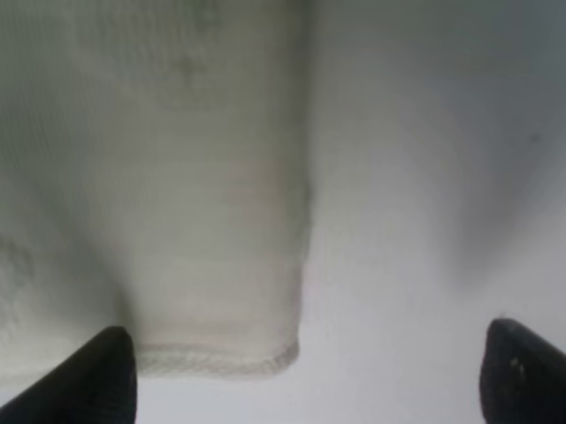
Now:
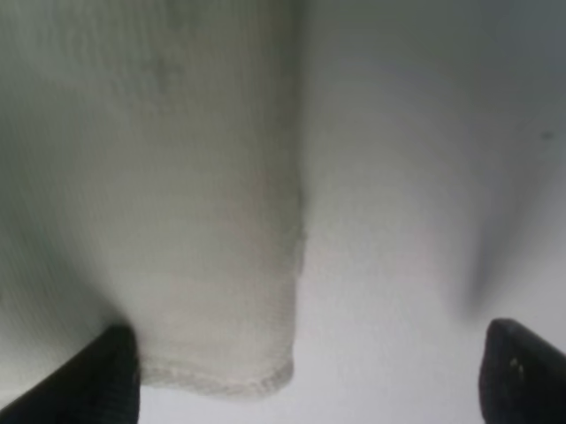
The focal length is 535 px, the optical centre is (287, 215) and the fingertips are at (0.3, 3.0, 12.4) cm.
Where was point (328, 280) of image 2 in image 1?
[332, 265]
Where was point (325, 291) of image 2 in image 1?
[329, 275]
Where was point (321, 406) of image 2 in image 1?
[325, 386]
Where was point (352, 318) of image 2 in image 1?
[354, 301]
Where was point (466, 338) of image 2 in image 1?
[462, 320]
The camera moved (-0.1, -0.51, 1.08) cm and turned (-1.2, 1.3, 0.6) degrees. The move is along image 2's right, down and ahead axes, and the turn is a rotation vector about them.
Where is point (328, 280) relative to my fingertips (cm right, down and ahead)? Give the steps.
In image 1: (332, 265)
Lens distortion: small
With the camera's turn undone = (332, 265) rotated by (1.2, -1.3, -0.6) degrees = (320, 253)
Parallax in y = 253 - 280 = -27 px
Pixels from centre = 253 - 215 = 38 px
Depth = (focal length · move down - pixels from centre · move ahead) / parallax = (535 · (-0.51) - 38 · 1.08) / (-27) = (-272.85 - 41.04) / (-27) = -313.89 / (-27) = 11.6 cm
Right of the camera = (x - centre x) · depth / focal length = (328 - 287) · 11.6 / 535 = 0.9 cm
Down from the camera = (y - centre y) · depth / focal length = (280 - 215) · 11.6 / 535 = 1.4 cm
Offset = (right, down, depth) - fingertips = (0.9, 1.4, 11.6) - (0.3, 3.0, 12.4) = (0.6, -1.6, -0.8) cm
Between the fingers? maybe
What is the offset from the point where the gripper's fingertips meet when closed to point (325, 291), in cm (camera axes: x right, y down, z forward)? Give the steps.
In image 1: (329, 275)
Lens distortion: small
With the camera's turn undone = (329, 275) rotated by (1.2, -1.3, -0.6) degrees = (317, 263)
Parallax in y = 263 - 291 = -28 px
Pixels from centre = 263 - 215 = 48 px
Depth = (focal length · move down - pixels from centre · move ahead) / parallax = (535 · (-0.51) - 48 · 1.08) / (-28) = (-272.85 - 51.84) / (-28) = -324.69 / (-28) = 11.6 cm
Right of the camera = (x - centre x) · depth / focal length = (325 - 287) · 11.6 / 535 = 0.8 cm
Down from the camera = (y - centre y) · depth / focal length = (291 - 215) · 11.6 / 535 = 1.6 cm
Offset = (right, down, depth) - fingertips = (0.8, 1.6, 11.6) - (0.3, 3.0, 12.4) = (0.5, -1.4, -0.8) cm
Between the fingers? maybe
